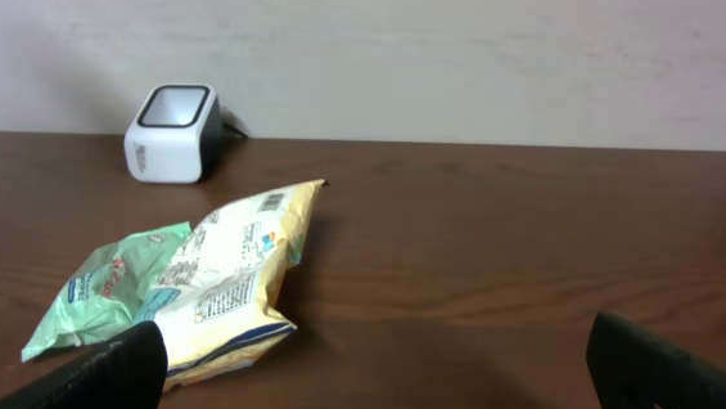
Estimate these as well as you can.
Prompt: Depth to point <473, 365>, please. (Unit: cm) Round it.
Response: Its depth is about 29 centimeters.

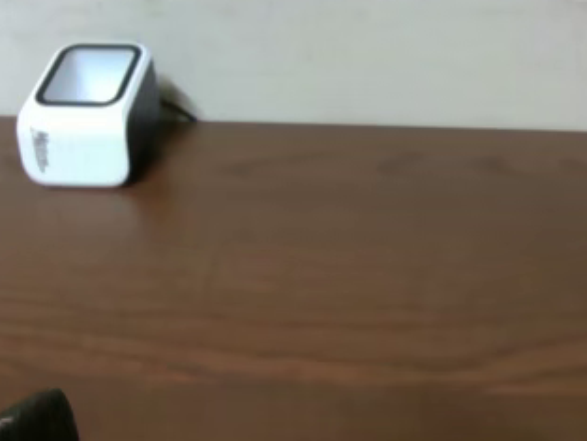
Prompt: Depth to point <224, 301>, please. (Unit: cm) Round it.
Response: Its depth is about 39 centimeters.

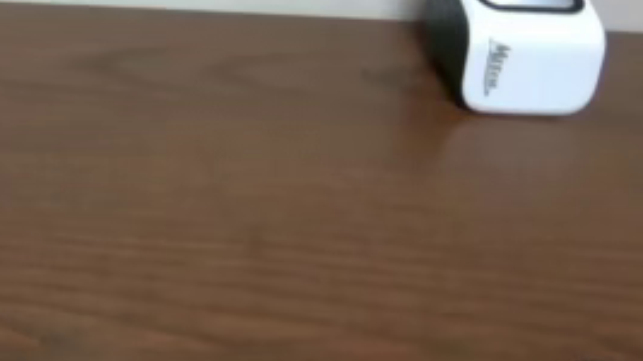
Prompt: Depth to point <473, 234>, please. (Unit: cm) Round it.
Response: Its depth is about 42 centimeters.

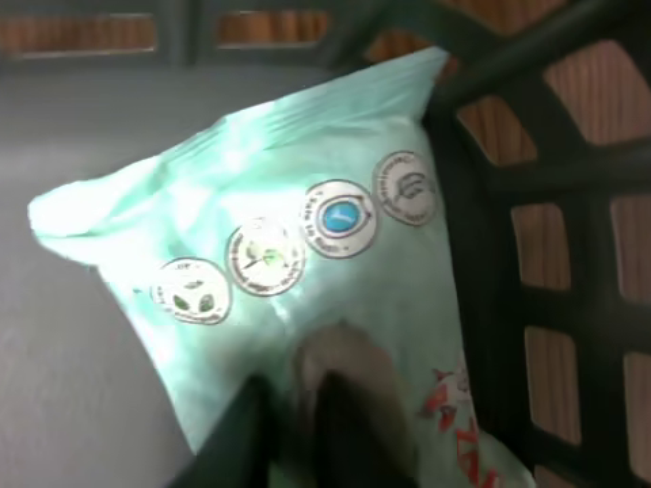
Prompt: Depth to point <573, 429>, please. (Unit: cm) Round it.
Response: Its depth is about 10 centimeters.

